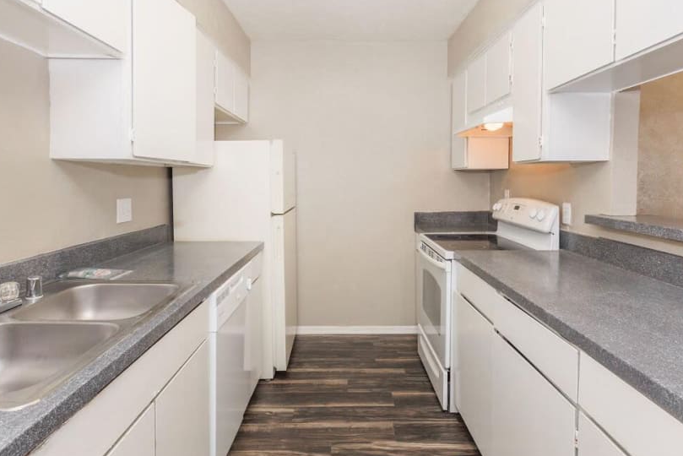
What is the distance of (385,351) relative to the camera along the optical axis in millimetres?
3459

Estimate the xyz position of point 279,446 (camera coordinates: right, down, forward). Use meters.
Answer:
(-0.30, 1.05, 2.24)

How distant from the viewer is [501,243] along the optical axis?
2679 mm

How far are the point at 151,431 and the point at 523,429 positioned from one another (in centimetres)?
114

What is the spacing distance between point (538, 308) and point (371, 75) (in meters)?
2.86

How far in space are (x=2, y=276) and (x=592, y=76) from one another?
213 centimetres

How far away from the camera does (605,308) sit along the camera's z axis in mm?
1287

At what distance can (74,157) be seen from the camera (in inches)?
68.1

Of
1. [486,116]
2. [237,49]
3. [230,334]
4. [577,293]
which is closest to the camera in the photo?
[577,293]

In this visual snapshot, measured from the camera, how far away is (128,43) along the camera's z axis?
5.38ft

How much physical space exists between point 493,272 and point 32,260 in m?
1.69

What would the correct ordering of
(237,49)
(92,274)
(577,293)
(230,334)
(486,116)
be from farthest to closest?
(237,49) → (486,116) → (230,334) → (92,274) → (577,293)

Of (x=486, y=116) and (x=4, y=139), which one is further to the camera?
(x=486, y=116)

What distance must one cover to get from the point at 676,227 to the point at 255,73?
3155 millimetres

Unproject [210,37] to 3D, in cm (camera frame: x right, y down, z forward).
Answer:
(-76, -112, 269)

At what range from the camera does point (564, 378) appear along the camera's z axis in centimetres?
121

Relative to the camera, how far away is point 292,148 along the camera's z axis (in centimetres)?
377

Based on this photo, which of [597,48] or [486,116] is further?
[486,116]

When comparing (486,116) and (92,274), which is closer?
(92,274)

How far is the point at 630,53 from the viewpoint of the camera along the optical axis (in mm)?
1398

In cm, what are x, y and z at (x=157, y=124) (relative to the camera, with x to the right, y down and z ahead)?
(-74, -42, 186)

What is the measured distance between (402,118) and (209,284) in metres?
2.50

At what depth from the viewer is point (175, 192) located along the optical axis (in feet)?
9.38
